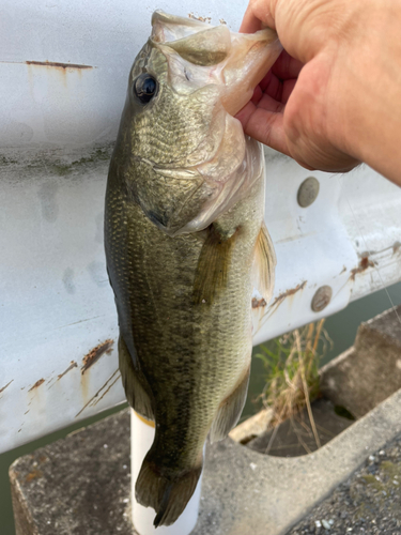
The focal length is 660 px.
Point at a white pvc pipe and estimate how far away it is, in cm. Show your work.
Position in the image: (148, 513)
Edge pixels: (132, 410), (172, 534)
Size in the image = sqrt((172 - 132)**2 + (534 - 410)**2) = 130 px
Actual size ~ 22.0 cm
Depth = focal length * actual size / size in the image = 660 * 22.0 / 130 = 111.7 cm
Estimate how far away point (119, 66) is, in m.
0.81
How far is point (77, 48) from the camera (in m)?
0.77
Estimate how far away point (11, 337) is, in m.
0.84
